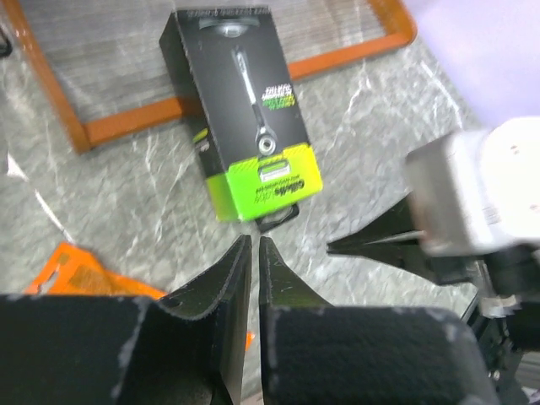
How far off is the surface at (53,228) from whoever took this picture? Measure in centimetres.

27.2 cm

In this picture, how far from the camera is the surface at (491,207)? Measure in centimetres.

10.1 cm

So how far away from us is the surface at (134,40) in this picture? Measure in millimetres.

342 mm

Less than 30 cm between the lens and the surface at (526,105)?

no

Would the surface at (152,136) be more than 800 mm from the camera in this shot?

no

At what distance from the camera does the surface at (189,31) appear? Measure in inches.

10.6 in

